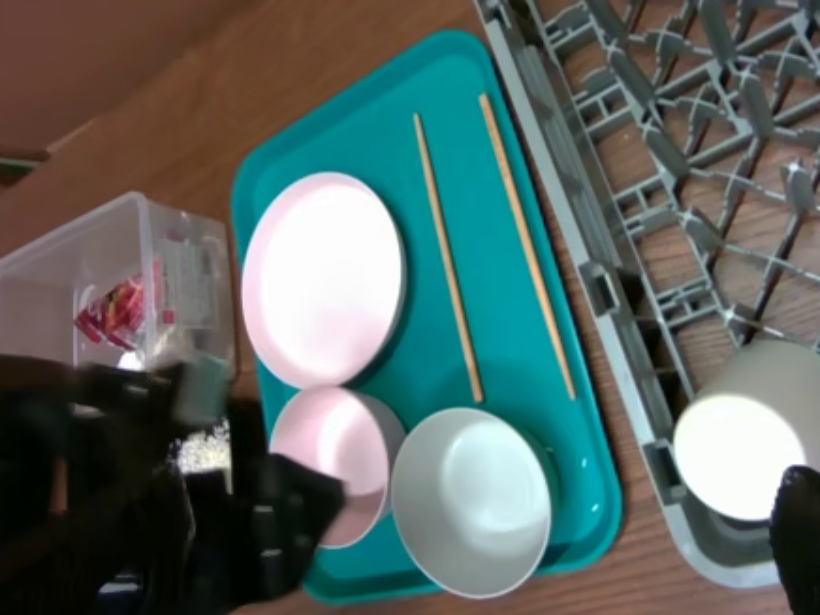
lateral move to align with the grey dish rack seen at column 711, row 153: Right by 5.6 inches.
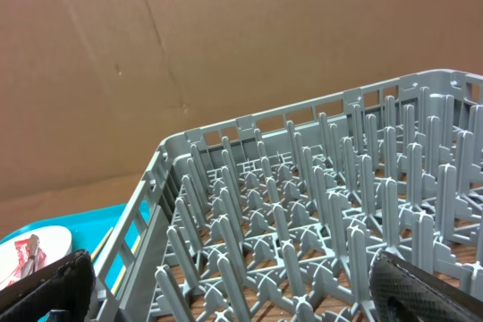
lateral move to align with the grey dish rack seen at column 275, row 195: Right by 2.3 inches.
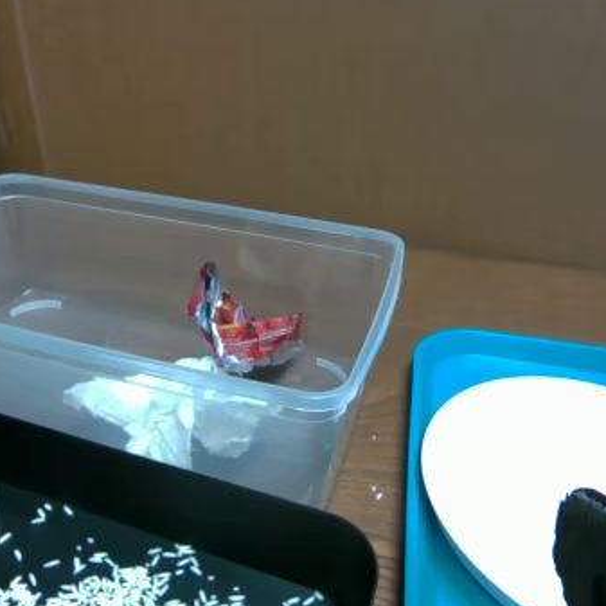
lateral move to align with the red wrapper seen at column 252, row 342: Left by 0.6 inches.
